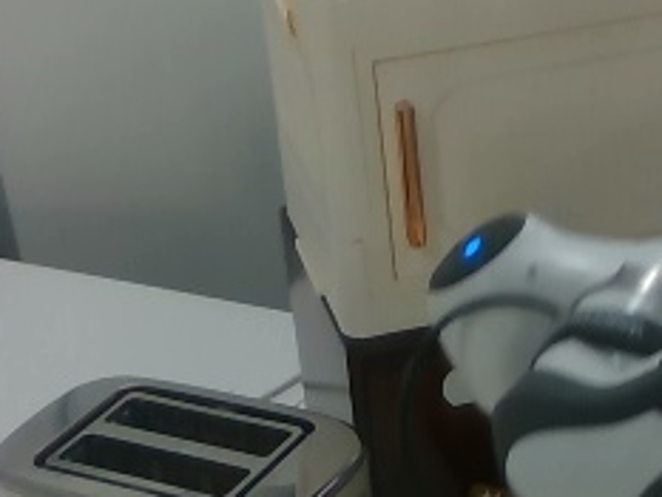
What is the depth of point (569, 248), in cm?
94.1
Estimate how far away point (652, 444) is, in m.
0.833
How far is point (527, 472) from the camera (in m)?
0.874
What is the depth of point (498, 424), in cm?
89.4
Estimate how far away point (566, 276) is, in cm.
93.2
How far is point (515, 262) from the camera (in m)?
0.939
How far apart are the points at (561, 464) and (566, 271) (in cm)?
12.6
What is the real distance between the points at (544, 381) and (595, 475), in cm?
5.7
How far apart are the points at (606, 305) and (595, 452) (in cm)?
9.6
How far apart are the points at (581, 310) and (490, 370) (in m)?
0.076
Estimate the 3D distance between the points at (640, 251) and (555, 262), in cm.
4.6
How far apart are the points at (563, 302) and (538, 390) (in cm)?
8.8
